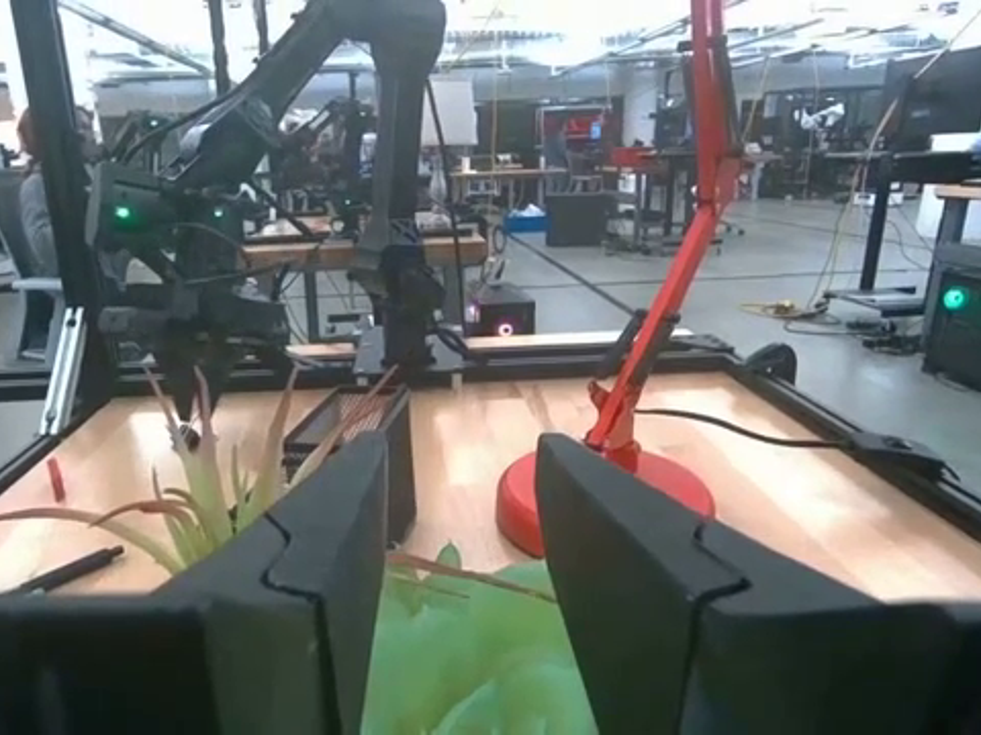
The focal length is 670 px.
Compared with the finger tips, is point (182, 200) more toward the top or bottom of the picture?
top
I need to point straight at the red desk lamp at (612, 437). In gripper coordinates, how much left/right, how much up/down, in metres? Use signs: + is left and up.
-0.13, -0.15
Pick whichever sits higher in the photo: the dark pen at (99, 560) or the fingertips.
the fingertips
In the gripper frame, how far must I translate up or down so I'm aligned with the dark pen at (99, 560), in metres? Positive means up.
-0.22
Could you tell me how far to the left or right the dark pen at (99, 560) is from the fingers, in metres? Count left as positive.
0.21
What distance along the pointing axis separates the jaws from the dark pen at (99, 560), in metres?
0.27
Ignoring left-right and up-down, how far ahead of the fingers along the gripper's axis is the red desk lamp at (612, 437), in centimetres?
31
